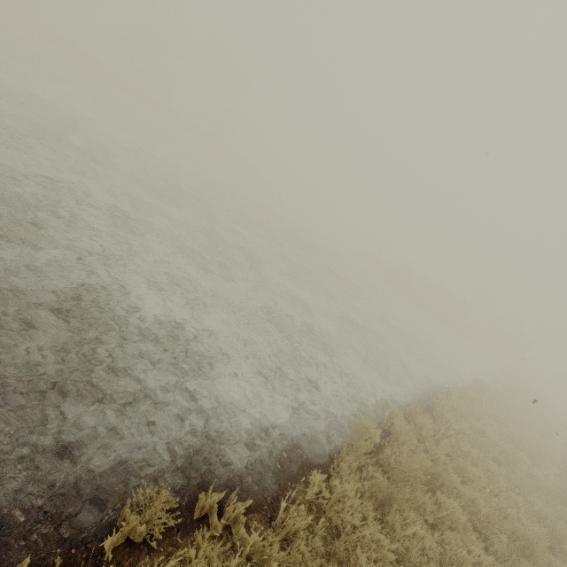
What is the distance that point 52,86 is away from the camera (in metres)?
18.3

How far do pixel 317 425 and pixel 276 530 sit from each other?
2434 mm

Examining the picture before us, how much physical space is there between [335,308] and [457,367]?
419 inches

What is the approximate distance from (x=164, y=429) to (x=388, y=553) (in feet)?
11.2

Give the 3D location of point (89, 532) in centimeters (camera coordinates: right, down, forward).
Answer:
(-190, 243, 277)

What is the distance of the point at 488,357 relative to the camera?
1148 inches

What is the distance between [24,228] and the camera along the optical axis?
5828 mm

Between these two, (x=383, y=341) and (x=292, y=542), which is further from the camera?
(x=383, y=341)

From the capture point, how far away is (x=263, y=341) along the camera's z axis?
7555mm

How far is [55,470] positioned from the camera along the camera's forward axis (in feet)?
9.98

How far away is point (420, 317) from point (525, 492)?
1887cm

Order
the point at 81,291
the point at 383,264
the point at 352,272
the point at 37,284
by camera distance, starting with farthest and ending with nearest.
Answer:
the point at 383,264 → the point at 352,272 → the point at 81,291 → the point at 37,284

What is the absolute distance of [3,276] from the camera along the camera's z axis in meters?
4.61

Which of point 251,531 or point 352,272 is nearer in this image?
point 251,531

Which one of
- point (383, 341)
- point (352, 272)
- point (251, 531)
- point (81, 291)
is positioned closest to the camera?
point (251, 531)

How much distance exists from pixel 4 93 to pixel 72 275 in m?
12.4

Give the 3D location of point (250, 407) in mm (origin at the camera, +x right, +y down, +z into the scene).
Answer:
(-632, 2352, 5395)

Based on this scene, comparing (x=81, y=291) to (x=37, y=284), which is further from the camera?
(x=81, y=291)

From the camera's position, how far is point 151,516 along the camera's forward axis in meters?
2.97

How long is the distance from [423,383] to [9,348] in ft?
41.9
